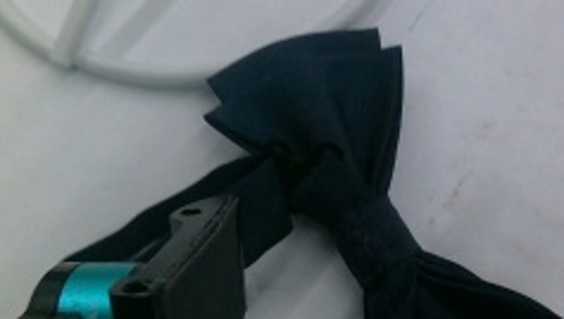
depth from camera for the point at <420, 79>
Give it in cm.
The point at <420, 79> sits about 14.5 cm away.
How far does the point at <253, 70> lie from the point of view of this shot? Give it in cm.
The camera is 13.9 cm from the point at <253, 70>.
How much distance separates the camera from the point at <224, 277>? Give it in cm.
Its depth is about 8.8 cm.
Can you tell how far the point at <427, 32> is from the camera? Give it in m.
Depth: 0.149 m.
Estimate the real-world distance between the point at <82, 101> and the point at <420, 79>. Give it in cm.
About 9.3 cm.
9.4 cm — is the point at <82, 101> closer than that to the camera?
No
